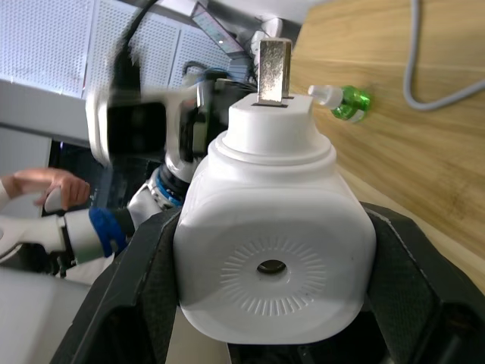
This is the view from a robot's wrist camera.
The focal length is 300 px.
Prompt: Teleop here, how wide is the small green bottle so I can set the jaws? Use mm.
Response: 36

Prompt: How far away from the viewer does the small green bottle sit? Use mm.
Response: 371

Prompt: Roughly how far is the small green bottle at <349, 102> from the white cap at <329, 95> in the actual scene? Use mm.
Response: 30

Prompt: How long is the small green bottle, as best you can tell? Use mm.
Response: 80

